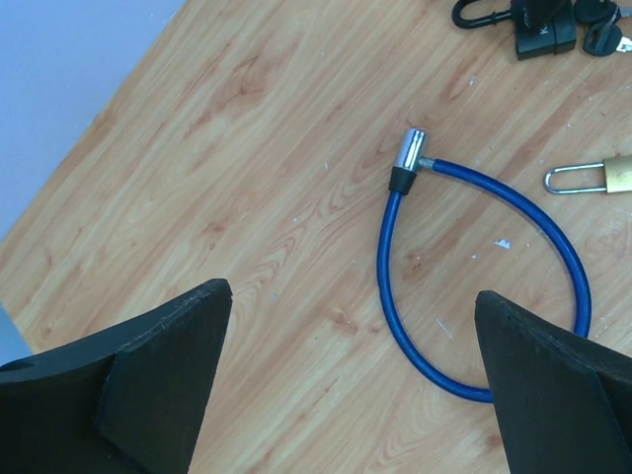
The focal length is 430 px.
(1) What direction should the gripper shift laterally to get farther from the small brass padlock?
Solution: left
(2) gripper left or right of the black-headed key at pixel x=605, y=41?
Solution: left
(3) Which way does the black-headed key have to go in the picture to reach the small brass padlock? Up or down?
Solution: down
(4) Moving forward 46 cm, would the gripper's fingertips go farther than the small brass padlock? (Y/N)
Solution: Y
